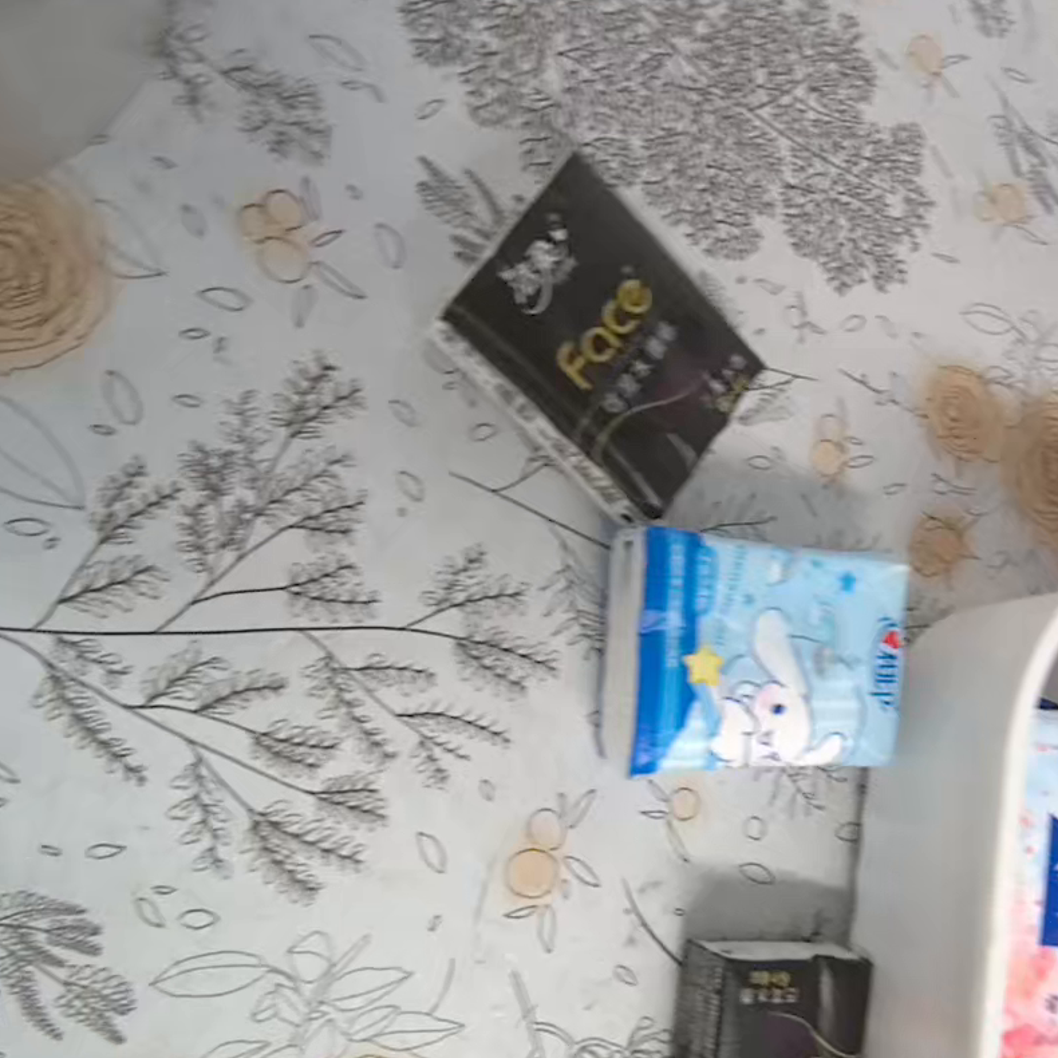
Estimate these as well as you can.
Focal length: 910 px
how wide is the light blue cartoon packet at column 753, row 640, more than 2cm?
Yes
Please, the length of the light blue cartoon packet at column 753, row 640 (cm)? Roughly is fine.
7cm
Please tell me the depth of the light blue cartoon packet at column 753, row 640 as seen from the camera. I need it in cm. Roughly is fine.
21cm
